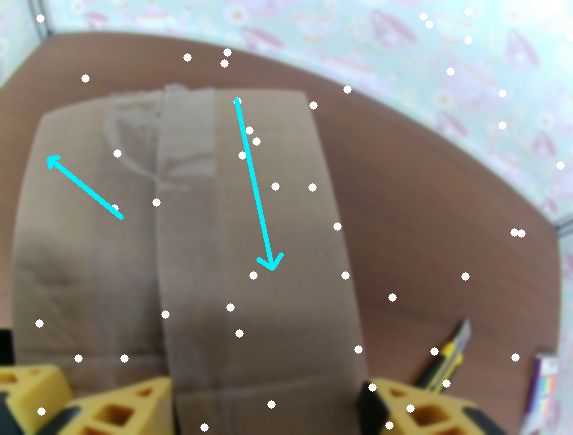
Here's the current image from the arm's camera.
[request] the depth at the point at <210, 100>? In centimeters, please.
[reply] approximately 11.6 cm
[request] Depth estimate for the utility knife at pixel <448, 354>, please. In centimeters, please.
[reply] approximately 26.3 cm
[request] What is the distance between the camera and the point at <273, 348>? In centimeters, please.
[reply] approximately 9.2 cm
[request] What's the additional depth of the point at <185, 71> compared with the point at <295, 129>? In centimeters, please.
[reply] approximately 20.4 cm
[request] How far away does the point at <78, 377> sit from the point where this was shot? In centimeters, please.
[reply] approximately 7.9 cm
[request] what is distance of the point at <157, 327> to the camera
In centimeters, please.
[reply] approximately 9.2 cm
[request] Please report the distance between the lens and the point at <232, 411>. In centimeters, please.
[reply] approximately 8.3 cm
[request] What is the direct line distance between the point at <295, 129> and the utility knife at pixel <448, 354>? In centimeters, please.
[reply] approximately 28.2 cm
